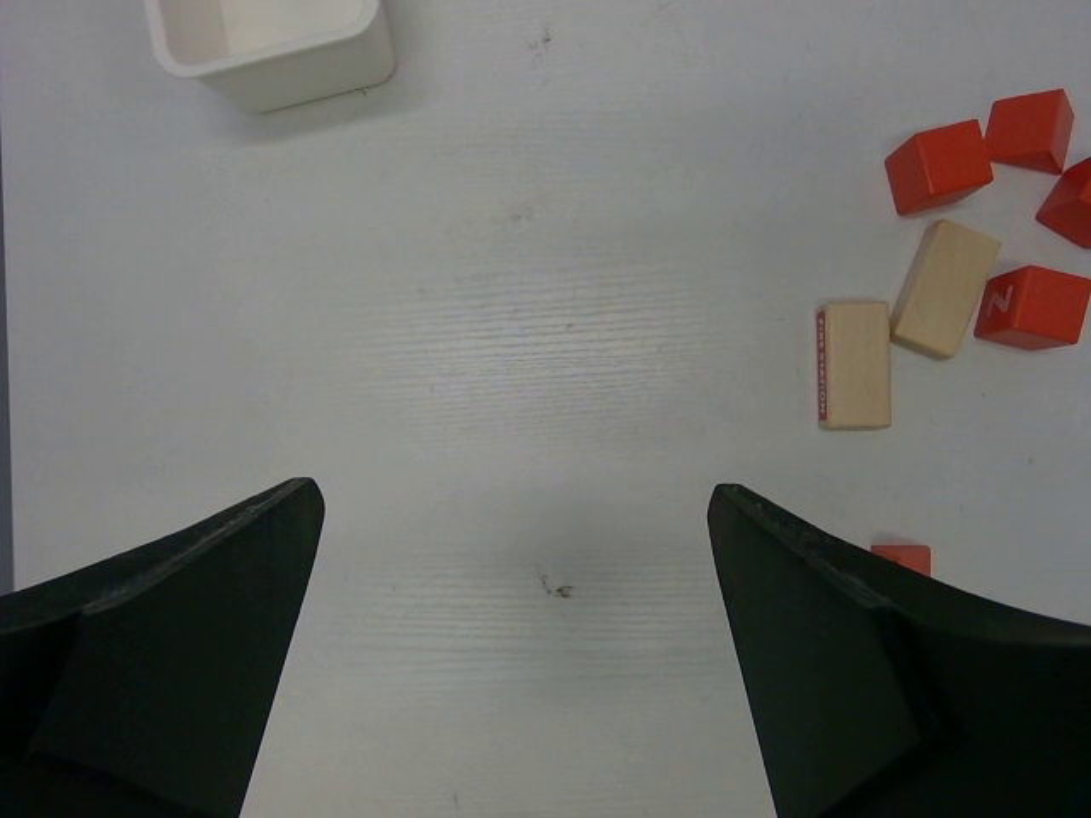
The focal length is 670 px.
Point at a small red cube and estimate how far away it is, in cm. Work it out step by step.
Location: (1032, 305)
Edge pixels: (1024, 347), (1044, 268)
Span in pixels = sqrt((1044 - 1024)^2 + (347 - 268)^2) = 81 px
Actual span: about 3.6 cm
Depth = focal length * actual span / span in pixels = 670 * 3.6 / 81 = 29.8 cm
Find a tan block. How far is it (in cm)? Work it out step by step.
Location: (957, 256)
Edge pixels: (918, 350), (967, 228)
Span in pixels = sqrt((967 - 918)^2 + (350 - 228)^2) = 131 px
Actual span: about 6.1 cm
Depth = focal length * actual span / span in pixels = 670 * 6.1 / 131 = 31.2 cm
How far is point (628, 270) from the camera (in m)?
0.330
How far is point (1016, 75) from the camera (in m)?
0.320
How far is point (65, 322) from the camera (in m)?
0.346
